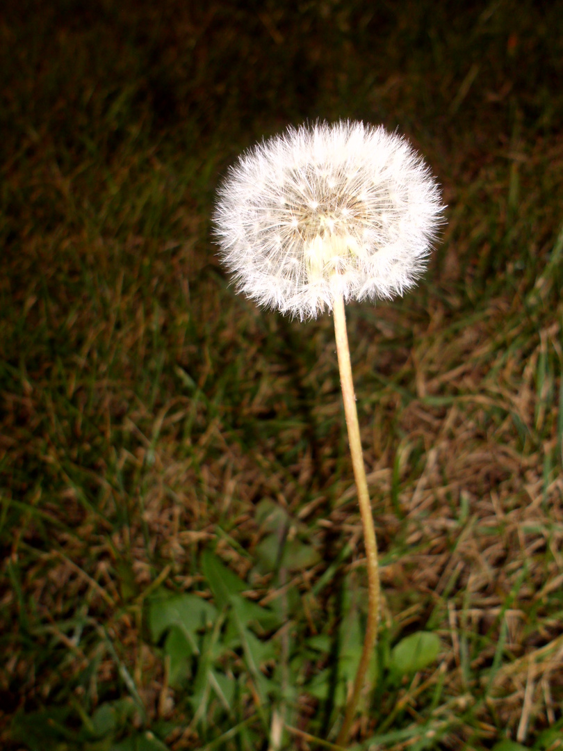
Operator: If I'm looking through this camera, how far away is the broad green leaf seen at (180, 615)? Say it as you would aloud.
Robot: Twenty-four centimetres.
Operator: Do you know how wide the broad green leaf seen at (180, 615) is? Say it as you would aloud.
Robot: Two centimetres.
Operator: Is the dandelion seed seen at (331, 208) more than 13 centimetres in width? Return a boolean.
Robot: False
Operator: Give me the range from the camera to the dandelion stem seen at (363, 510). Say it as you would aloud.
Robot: Eighteen centimetres.
